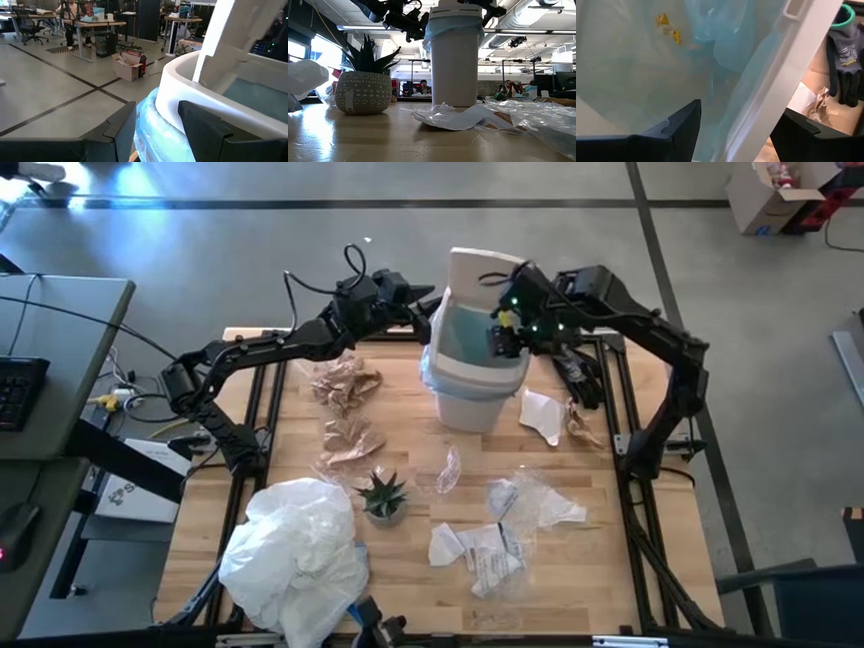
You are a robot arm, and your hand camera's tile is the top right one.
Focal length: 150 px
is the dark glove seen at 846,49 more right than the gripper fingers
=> Yes
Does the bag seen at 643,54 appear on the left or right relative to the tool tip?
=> Left
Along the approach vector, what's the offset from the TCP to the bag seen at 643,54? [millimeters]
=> 126 millimeters
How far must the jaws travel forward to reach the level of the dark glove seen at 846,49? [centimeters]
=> 22.9 centimeters
